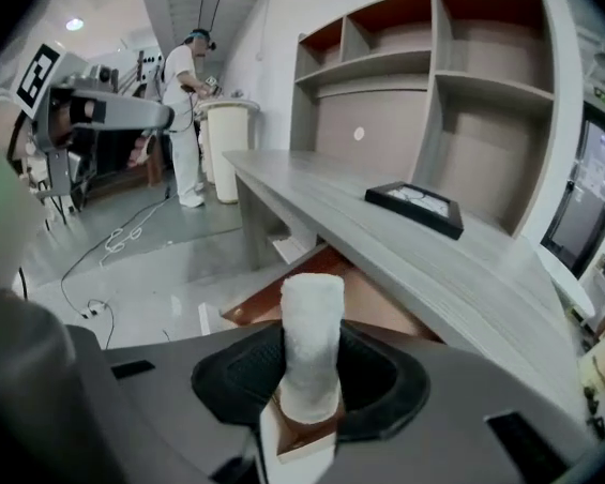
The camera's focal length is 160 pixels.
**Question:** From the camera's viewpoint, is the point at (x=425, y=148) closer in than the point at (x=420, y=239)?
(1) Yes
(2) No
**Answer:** (2)

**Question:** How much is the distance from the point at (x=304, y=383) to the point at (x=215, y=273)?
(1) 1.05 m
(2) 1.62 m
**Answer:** (1)

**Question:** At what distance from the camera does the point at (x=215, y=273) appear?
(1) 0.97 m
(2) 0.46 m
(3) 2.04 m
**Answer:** (1)

